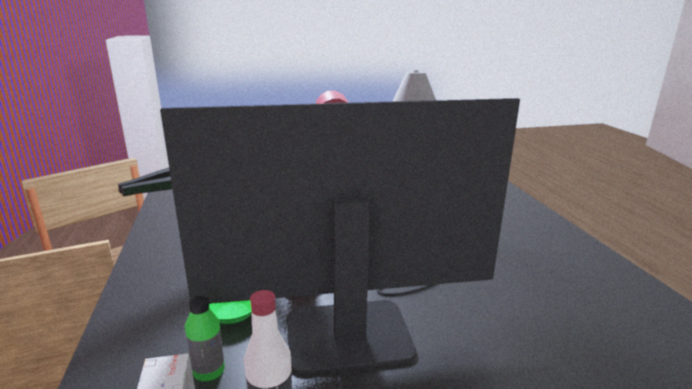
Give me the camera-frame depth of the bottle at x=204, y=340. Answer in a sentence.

The distance between the lens and the bottle at x=204, y=340 is 70.5cm.

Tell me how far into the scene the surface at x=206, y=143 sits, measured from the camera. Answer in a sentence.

Measured from the camera, the surface at x=206, y=143 is 65.6cm away.

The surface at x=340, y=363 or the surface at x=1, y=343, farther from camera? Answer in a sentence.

Ranking the surface at x=340, y=363 and the surface at x=1, y=343 by depth, the farther comes out as the surface at x=1, y=343.

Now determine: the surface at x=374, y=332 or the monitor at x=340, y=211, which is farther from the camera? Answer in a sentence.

Of the surface at x=374, y=332 and the monitor at x=340, y=211, the more distant from the viewpoint is the surface at x=374, y=332.

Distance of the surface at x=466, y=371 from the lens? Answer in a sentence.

Along the camera's viewing axis, the surface at x=466, y=371 is 75.5cm out.

